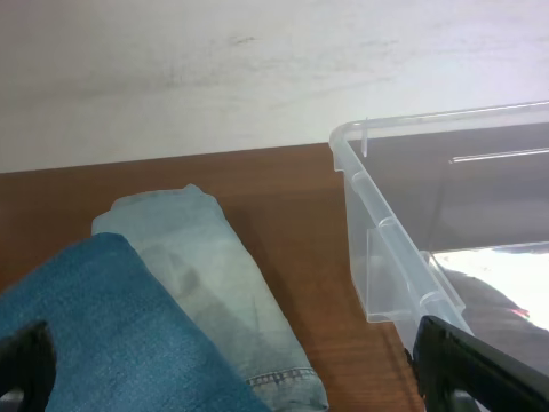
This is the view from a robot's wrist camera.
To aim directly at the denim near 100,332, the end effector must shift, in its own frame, down.
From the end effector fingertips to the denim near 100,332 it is 14 cm.
